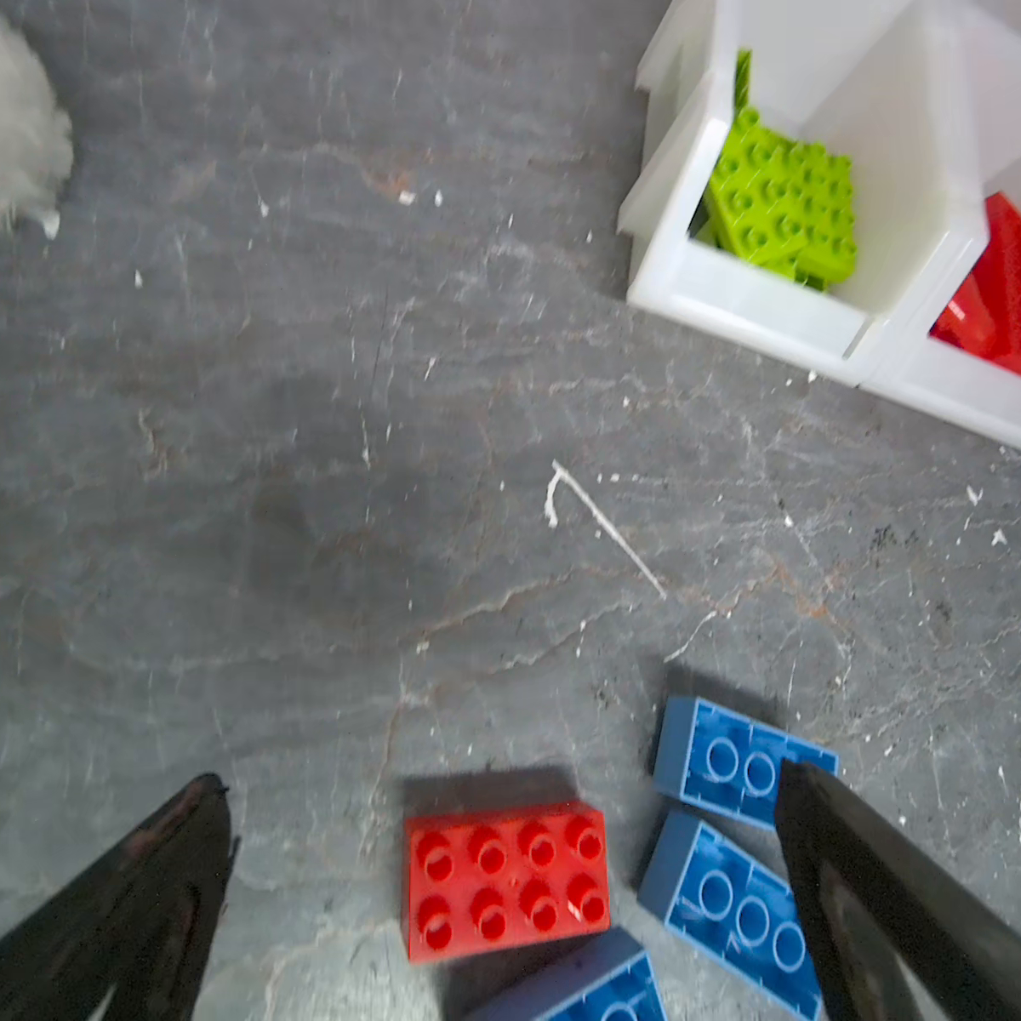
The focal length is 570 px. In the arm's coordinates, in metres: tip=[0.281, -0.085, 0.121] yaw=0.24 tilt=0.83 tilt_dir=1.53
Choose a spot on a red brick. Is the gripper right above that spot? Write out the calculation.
Red brick: pixel (506, 879)
Spot straight below the gripper: (416, 753)
Gap right in the image ≈ 0.027 m
Gap up in the image ≈ -0.033 m
Image right, in the arm's axes = (cos(yaw), sin(yaw)) = (cos(0.24), sin(0.24)) = (0.971, 0.238)
Image up, in the arm's axes = (-sin(yaw), cos(yaw)) = (-0.238, 0.971)
Move = gap right * image right + gap up * image up = 0.027 * (0.971, 0.238) + (-0.033) * (-0.238, 0.971) = (0.034, -0.026) m
New position = tip + move = (0.281, -0.085) + (0.034, -0.026) = (0.315, -0.111) m
Length of the move = sqrt(0.034^2 + (-0.026)^2) = 0.043 m
Lined up (within 0.02 m)? 0.043 >= 0.02, so no
